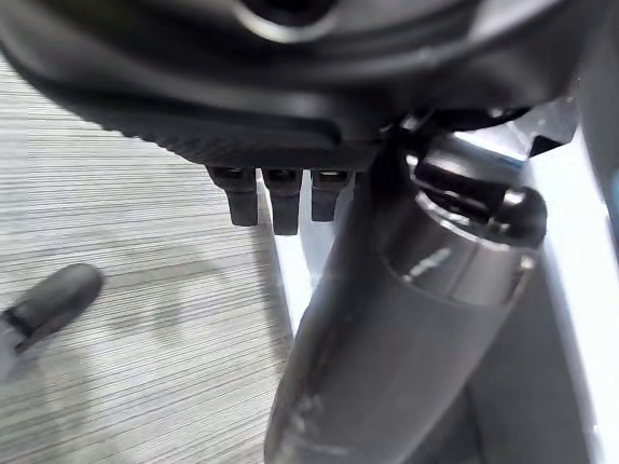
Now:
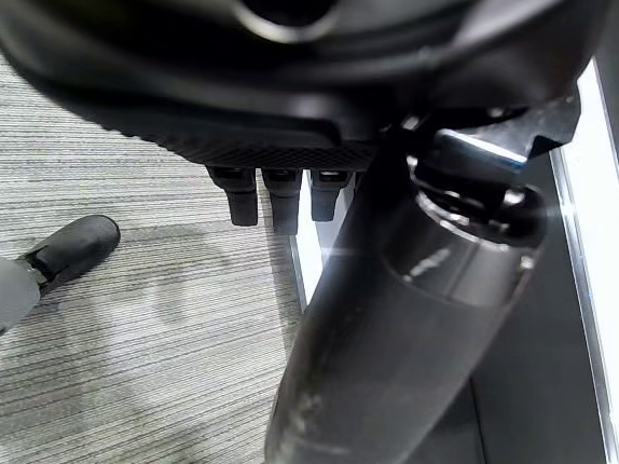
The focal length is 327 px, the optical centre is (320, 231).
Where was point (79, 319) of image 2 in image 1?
[59, 375]
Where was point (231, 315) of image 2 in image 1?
[221, 357]
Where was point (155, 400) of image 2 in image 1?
[141, 456]
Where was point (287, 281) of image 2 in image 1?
[277, 317]
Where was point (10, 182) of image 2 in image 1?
out of view
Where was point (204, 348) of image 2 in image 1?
[192, 395]
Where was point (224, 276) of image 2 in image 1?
[214, 317]
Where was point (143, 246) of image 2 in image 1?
[127, 292]
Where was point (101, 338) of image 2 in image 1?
[83, 393]
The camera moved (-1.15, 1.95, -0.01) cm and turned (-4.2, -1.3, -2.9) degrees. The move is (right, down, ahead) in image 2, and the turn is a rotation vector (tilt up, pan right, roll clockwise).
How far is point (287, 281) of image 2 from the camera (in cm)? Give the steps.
Match in image 1: (277, 317)
Lens distortion: small
With the camera's turn undone = (277, 317) rotated by (4.2, 1.3, 2.9) degrees = (282, 290)
Shift in y = 290 − 281 = 9 px, too small to triangulate
Estimated depth ≈ 68.6 cm
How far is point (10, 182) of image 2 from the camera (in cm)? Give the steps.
Match in image 1: out of view, so can't triangulate
Estimated depth ≈ 48.5 cm
